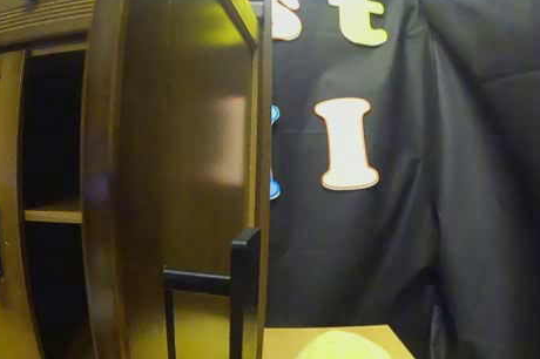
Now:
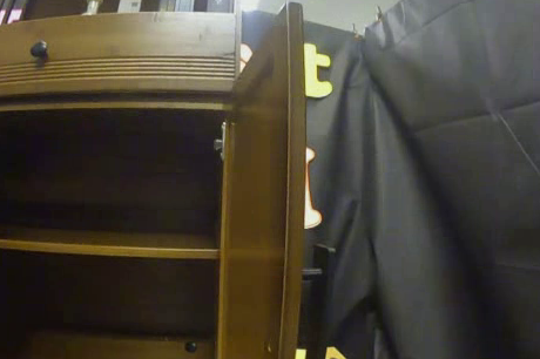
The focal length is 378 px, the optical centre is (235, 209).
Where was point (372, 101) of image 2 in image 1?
[432, 51]
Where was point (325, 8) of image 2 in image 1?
out of view
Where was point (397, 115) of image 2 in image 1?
[461, 65]
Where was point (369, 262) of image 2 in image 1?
[431, 228]
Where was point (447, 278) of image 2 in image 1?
[517, 252]
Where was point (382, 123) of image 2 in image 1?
[444, 74]
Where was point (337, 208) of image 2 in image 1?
[397, 166]
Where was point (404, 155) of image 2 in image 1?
[470, 109]
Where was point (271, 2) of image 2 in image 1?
out of view
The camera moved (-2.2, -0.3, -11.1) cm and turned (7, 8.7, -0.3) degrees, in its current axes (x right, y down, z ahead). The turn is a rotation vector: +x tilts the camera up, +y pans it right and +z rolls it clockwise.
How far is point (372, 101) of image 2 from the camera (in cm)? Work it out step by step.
Same point in image 1: (432, 51)
Lens distortion: too large to triangulate
Depth ≈ 126.1 cm
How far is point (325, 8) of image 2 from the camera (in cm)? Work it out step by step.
Same point in image 1: out of view, so can't triangulate
Depth ≈ 142.6 cm
